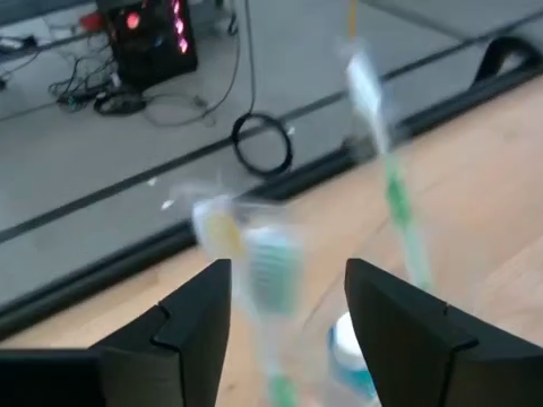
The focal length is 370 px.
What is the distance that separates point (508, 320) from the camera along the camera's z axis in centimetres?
27.3

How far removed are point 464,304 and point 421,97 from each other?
195.3cm

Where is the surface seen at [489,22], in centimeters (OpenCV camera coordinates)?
(149.0, -124.6, 258.1)

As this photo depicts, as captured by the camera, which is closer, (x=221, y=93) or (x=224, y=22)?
(x=221, y=93)

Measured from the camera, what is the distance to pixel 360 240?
32.8 cm

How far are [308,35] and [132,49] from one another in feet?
3.960

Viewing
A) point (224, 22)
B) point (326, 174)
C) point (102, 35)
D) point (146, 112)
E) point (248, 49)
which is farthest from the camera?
point (224, 22)

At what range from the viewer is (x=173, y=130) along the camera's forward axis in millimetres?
1900

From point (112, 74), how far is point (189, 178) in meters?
1.051

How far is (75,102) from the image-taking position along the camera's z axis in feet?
6.984

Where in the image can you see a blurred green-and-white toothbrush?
[270, 275]

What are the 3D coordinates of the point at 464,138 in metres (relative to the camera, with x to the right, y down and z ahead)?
(0.213, -0.072, 0.416)

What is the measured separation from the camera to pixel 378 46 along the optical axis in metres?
2.416

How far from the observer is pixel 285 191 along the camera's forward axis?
35.6 cm

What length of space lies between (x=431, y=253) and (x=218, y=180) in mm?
1367

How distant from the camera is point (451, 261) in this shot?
1.015 ft

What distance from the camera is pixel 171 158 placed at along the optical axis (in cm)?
174.1

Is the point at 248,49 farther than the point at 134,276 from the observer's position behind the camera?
Yes
